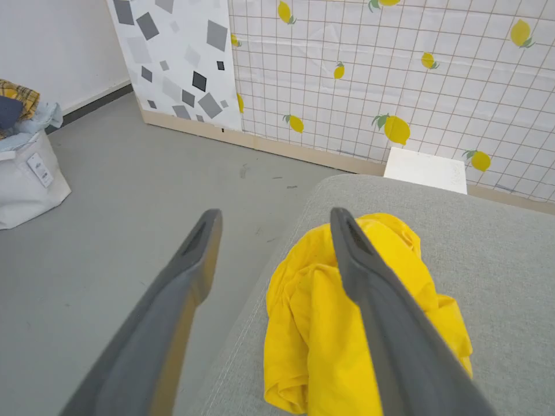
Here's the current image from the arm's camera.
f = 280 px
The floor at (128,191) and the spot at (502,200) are 1290 millimetres apart.
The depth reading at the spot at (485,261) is 350 millimetres.
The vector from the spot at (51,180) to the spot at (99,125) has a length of 627 millimetres.
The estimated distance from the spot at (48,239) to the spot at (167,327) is 1073 millimetres.
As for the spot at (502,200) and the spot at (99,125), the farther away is the spot at (99,125).
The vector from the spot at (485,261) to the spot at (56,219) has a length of 1168 millimetres.
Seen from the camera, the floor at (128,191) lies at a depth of 1026 millimetres.
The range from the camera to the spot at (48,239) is 862 millimetres.
